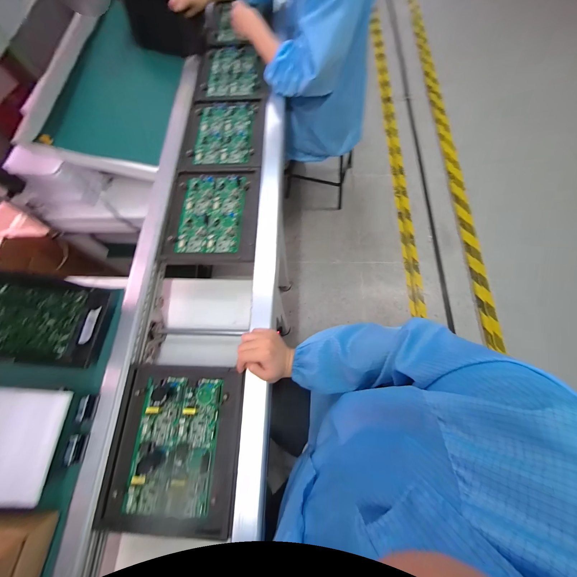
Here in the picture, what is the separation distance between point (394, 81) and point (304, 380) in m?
2.324

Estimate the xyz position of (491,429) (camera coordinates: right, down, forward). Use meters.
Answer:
(0.168, 0.117, 0.208)

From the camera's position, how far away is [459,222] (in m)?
1.380

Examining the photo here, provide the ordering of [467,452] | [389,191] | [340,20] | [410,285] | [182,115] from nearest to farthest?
[467,452], [340,20], [182,115], [410,285], [389,191]

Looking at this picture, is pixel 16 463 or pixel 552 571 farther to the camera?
pixel 16 463

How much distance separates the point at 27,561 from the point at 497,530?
0.606 metres

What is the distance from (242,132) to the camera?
0.704 metres

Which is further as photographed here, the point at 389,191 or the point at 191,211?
the point at 389,191

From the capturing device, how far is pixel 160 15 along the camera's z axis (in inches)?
30.39

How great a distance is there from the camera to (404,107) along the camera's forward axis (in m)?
1.742

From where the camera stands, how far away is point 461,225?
1.385 m

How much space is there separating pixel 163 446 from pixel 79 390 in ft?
0.623

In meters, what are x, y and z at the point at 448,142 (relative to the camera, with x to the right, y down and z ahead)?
(1.042, -0.946, 1.625)

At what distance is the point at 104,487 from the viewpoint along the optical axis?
433 millimetres

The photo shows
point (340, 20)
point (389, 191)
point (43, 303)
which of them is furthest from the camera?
point (389, 191)

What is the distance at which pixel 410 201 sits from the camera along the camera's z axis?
147.3 cm

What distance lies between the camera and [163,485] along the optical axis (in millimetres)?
433

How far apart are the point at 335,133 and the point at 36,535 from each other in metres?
1.312

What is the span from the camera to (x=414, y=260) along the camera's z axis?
4.476 ft

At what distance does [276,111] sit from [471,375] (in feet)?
2.551

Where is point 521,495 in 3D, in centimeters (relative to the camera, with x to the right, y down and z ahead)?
(15.9, 14.1, 17.1)

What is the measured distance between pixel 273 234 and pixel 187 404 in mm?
398

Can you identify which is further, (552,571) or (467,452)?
(467,452)
